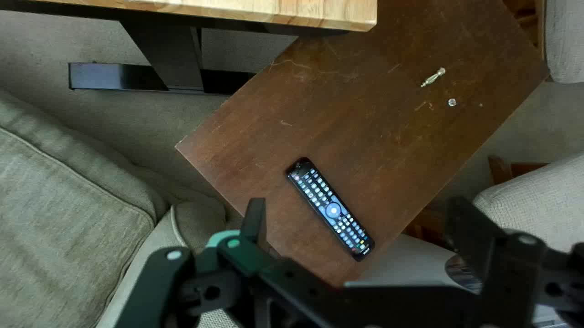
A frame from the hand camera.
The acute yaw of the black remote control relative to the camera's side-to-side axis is 50°.
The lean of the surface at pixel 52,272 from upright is 86°.
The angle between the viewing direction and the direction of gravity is 12°.
